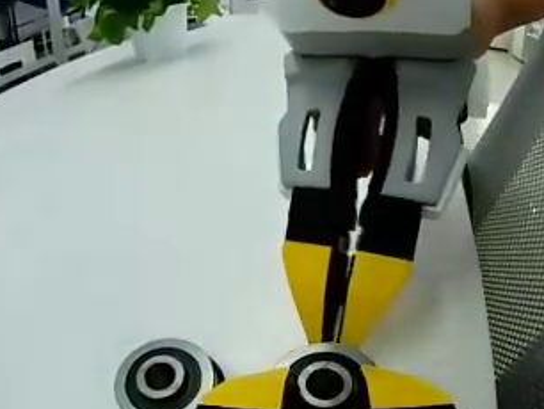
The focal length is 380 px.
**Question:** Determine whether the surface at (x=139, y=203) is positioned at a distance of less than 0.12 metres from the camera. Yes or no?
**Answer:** No

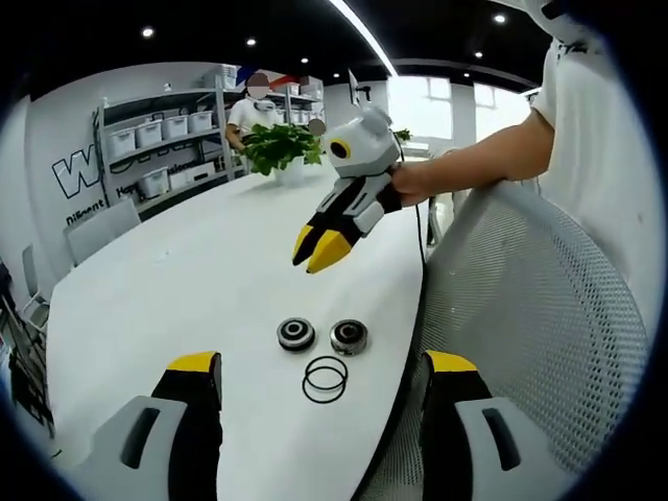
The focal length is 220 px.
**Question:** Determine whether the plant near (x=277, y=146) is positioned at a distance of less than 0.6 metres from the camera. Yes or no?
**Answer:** No

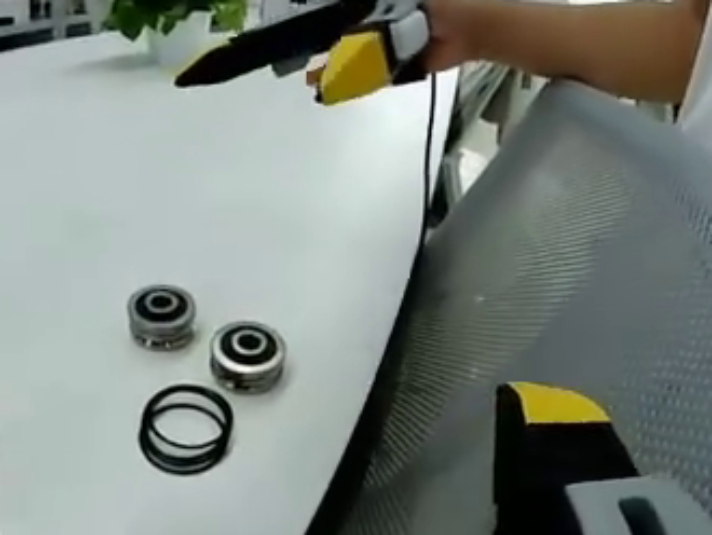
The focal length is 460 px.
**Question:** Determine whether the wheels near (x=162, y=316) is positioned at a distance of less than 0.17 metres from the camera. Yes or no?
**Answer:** No

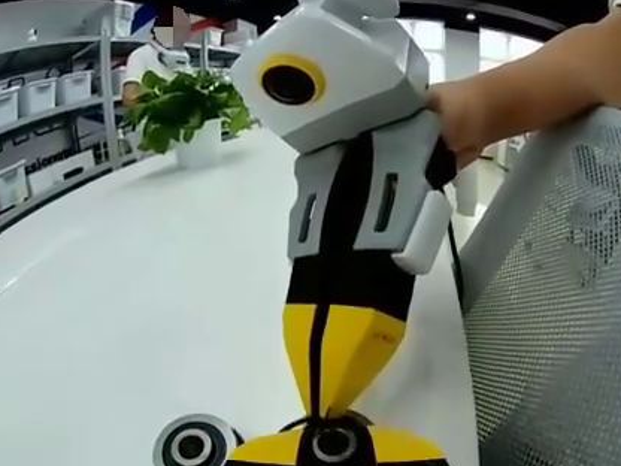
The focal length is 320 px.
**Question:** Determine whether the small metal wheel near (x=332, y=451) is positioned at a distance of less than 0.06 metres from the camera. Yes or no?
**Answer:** No

